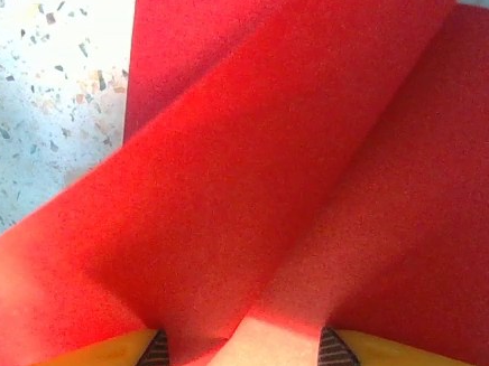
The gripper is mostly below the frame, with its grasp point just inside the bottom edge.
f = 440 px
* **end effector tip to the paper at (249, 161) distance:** 1.6 in.
